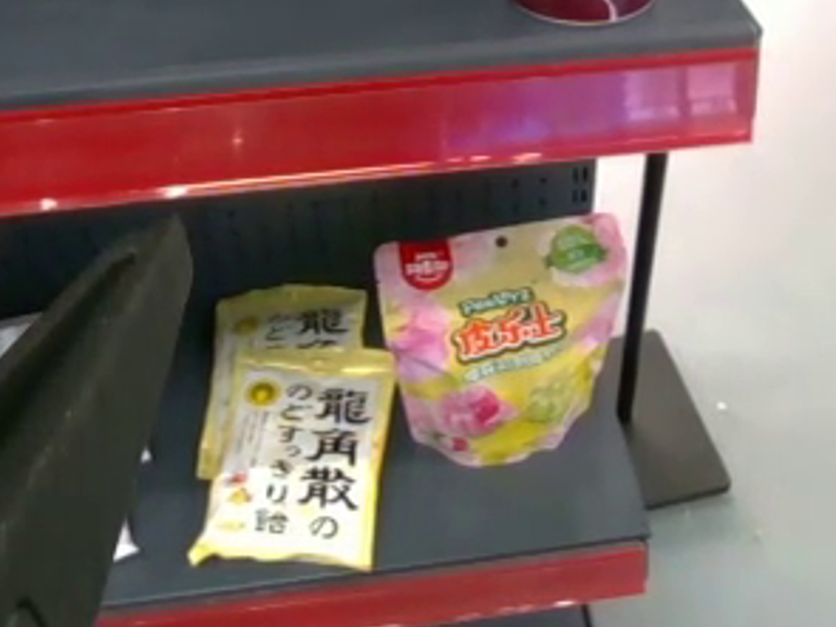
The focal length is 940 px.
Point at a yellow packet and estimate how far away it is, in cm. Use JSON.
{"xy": [293, 492], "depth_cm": 70.7}
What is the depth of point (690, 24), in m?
0.392
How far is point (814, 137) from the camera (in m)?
1.892
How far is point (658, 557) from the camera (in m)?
1.288
